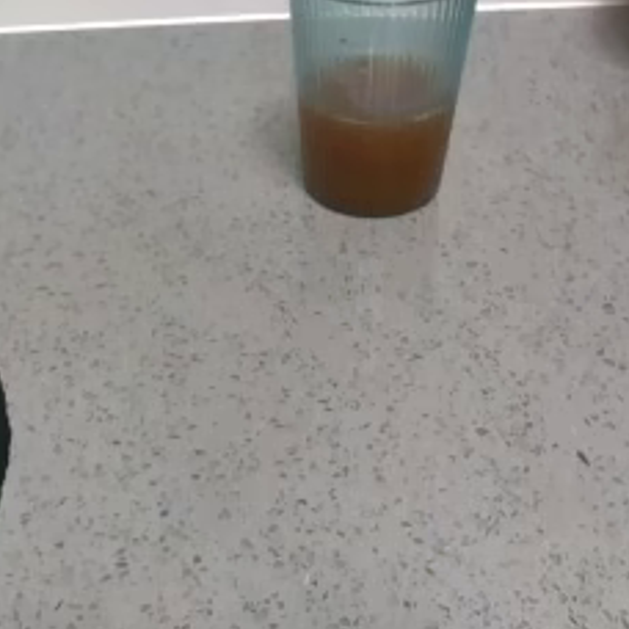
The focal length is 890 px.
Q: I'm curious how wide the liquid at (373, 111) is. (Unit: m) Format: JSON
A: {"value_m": 0.069}
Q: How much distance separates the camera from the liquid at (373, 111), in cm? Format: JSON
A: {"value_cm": 39.5}
